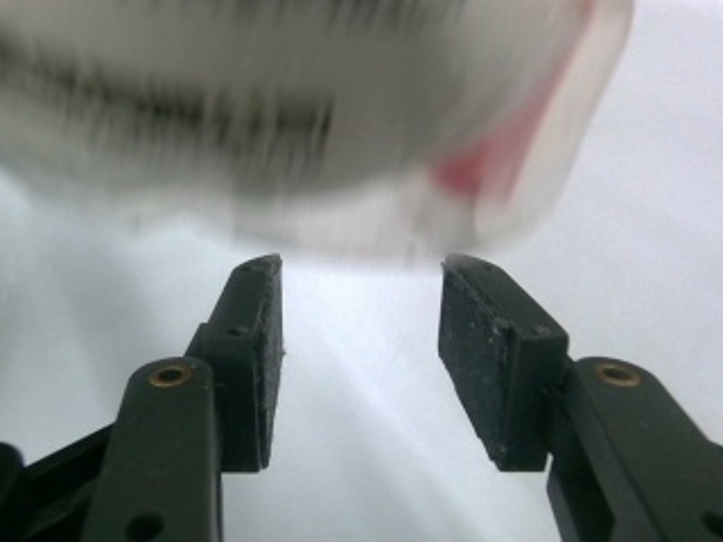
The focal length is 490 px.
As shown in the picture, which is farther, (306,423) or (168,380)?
(306,423)

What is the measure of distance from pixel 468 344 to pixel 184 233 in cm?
19.0

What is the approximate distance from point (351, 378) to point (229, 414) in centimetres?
10.9

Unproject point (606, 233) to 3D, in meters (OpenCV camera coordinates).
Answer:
(0.096, -0.015, 0.201)

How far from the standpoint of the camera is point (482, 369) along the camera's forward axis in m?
0.09

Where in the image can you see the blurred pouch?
(242,111)

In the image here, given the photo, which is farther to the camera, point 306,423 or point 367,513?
point 306,423

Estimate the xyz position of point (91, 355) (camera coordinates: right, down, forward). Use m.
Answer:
(-0.119, 0.037, 0.208)

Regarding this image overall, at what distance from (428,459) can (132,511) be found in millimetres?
126

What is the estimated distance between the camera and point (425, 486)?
15.5 cm

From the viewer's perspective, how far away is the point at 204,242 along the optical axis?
0.24 m

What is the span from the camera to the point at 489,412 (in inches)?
3.21

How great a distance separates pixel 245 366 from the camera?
0.07m

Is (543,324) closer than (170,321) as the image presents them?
Yes

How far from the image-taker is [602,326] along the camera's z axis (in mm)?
178

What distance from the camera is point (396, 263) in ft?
0.68

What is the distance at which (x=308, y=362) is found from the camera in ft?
0.61

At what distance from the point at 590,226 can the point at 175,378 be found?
0.18 metres
